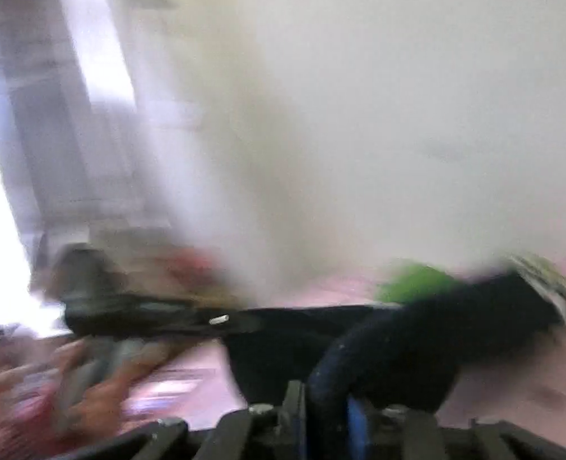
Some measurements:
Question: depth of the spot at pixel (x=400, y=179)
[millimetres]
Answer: ~736 mm

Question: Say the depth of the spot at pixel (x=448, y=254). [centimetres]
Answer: ~70.5 cm

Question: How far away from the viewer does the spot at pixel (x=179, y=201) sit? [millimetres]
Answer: ~1225 mm

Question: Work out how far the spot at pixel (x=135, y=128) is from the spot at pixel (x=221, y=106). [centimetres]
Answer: ~37.9 cm

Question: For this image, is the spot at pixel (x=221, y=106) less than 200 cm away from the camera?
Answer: yep

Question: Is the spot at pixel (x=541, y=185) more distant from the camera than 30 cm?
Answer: yep

